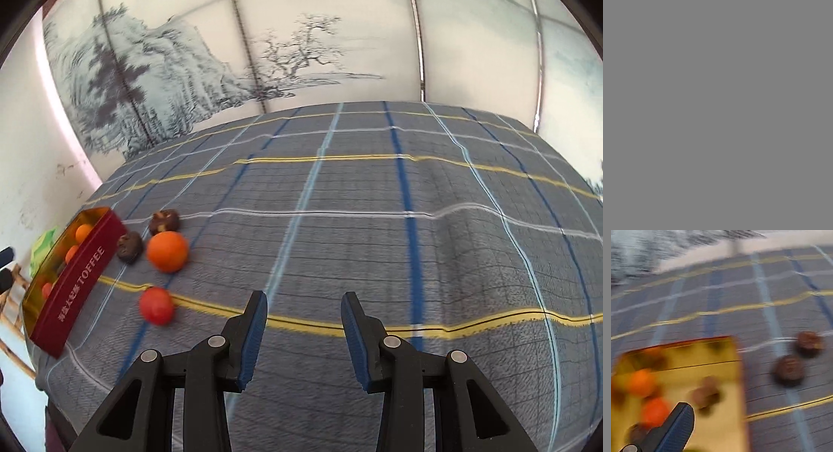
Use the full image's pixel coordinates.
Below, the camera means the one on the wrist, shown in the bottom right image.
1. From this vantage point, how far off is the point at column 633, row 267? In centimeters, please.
72.5
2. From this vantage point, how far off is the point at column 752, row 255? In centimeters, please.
60.7
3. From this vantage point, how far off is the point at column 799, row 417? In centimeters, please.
22.0
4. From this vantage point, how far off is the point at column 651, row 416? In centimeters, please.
22.9
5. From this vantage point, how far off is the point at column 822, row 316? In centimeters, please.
33.7
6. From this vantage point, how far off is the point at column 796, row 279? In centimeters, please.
45.2
